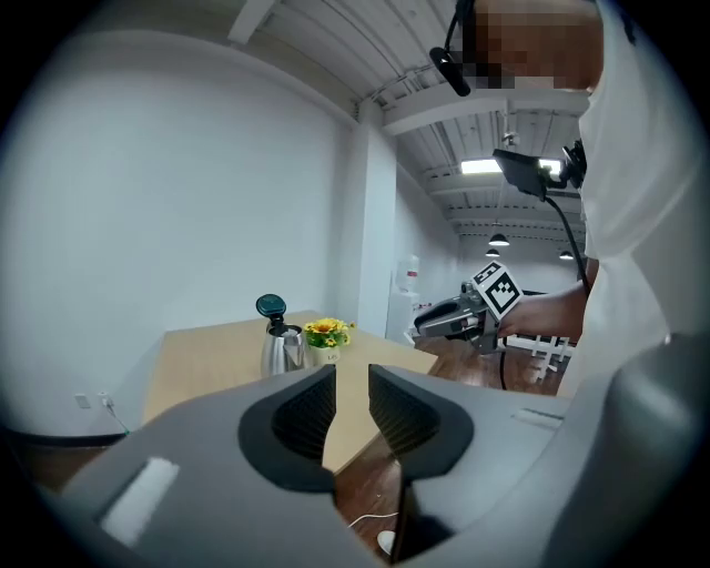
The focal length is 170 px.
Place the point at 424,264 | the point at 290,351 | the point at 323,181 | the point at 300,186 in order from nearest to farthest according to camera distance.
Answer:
the point at 290,351 < the point at 300,186 < the point at 323,181 < the point at 424,264

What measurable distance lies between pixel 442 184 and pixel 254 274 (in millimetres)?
3386

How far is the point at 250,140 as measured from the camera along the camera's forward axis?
78.5 cm

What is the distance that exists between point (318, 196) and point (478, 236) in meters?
5.459

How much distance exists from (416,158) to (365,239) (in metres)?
2.107

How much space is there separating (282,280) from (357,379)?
2.907 feet

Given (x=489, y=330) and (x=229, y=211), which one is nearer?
(x=489, y=330)

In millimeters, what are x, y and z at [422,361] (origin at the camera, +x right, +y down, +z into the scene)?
(289, 336, 655)

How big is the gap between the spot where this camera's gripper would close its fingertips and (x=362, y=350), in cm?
69.3

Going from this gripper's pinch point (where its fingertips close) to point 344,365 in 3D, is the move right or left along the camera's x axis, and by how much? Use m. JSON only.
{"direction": "left", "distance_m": 0.049}

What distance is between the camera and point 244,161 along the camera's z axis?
80.4 cm

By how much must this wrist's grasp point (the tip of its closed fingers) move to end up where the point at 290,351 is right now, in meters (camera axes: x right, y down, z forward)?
(-0.168, 0.115, 0.273)

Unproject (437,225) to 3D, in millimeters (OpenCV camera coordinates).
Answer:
(1935, -1348, 3576)

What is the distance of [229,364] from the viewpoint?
0.508 metres

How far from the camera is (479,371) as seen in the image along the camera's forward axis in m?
1.603

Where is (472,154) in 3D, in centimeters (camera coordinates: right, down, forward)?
(178.3, -196.2, 186.4)

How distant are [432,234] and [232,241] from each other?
3.507 m

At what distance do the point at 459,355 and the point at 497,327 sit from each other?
2349 mm

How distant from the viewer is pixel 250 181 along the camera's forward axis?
0.865 meters

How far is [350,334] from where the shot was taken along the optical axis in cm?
92.3

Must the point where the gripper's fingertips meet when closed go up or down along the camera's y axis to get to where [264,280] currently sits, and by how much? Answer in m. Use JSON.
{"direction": "up", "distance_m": 0.074}

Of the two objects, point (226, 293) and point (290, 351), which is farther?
point (226, 293)

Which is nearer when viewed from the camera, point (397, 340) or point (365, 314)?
point (365, 314)

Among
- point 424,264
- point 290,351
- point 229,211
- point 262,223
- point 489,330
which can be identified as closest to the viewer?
point 489,330

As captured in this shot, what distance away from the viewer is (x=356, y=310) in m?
1.438

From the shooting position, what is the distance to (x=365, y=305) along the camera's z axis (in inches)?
59.01

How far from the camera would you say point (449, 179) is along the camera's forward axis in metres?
2.586
